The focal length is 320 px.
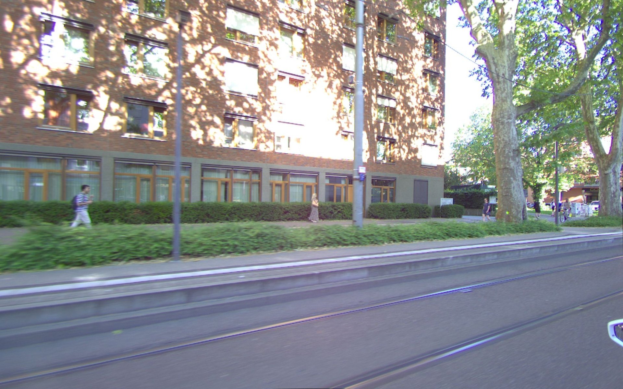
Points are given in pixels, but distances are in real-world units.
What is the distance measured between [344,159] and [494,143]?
10.6 metres

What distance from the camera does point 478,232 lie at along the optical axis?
441 inches

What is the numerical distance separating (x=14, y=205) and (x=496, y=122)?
19909 millimetres

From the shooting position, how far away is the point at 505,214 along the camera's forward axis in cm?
1357

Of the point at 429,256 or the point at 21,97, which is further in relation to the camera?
the point at 21,97

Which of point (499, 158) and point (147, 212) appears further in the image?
point (147, 212)

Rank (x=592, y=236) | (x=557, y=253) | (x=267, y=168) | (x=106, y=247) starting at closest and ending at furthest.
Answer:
(x=106, y=247), (x=557, y=253), (x=592, y=236), (x=267, y=168)

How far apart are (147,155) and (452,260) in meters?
15.3

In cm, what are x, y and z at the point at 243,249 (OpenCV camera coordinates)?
(-156, 113, 711)

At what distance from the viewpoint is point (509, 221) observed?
43.1 feet

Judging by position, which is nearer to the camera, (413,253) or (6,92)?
(413,253)

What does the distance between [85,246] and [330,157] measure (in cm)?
1764

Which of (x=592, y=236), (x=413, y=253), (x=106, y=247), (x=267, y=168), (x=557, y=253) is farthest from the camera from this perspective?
(x=267, y=168)

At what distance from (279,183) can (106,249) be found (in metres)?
15.0

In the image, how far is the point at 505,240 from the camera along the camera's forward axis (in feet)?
30.3

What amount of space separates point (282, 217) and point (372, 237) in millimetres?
10078

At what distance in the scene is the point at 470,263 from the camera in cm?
695

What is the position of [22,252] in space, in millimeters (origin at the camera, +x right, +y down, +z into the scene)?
(-4833, 879, 5302)

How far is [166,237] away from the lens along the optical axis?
640cm

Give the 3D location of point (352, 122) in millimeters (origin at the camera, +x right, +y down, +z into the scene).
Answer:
(1117, -2036, 9122)

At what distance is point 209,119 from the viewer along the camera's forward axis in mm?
17999

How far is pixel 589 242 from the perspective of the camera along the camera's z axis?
10.5 meters

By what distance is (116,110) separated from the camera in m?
15.7
